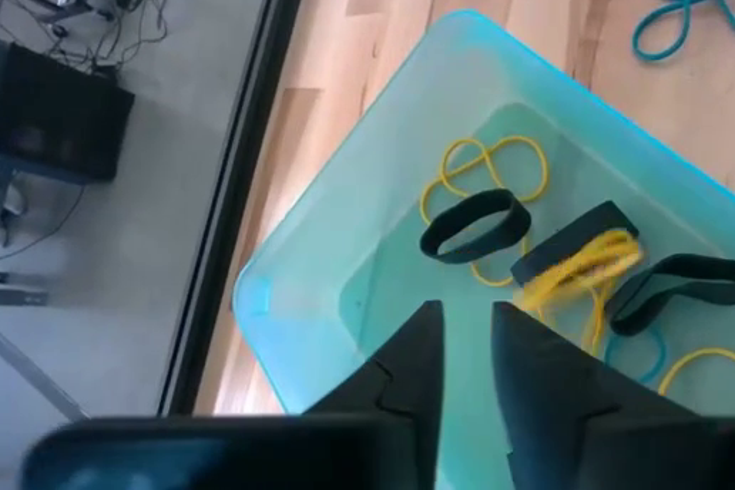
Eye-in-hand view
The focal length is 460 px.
1. Question for the scene: gripper goes 9 cm ahead in its facing direction — is the teal bin at x=338, y=279 still beyond it? Write 1 for yes and 0 for no.
1
2. For alignment with the teal bin at x=338, y=279, would you move the gripper left or right?
Left
